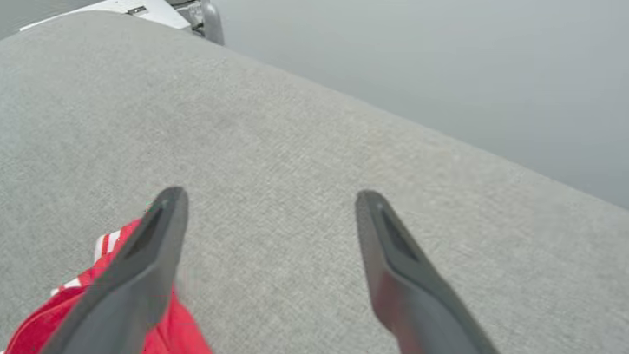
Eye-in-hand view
**Question:** how far away is pixel (x=16, y=255) from the camera in this shot
Measure in mm. Answer in a sentence.
**Answer:** The camera sees pixel (x=16, y=255) at a depth of 272 mm.

**Question:** Give the depth of pixel (x=363, y=65) relative to the camera. Measure in mm. Answer in a sentence.
**Answer:** Looking through the camera, pixel (x=363, y=65) is about 629 mm away.

**Question:** Pixel (x=353, y=77) is how far from pixel (x=544, y=95) in mm? Answer in a sentence.
**Answer:** The distance from pixel (x=544, y=95) to pixel (x=353, y=77) is 258 mm.

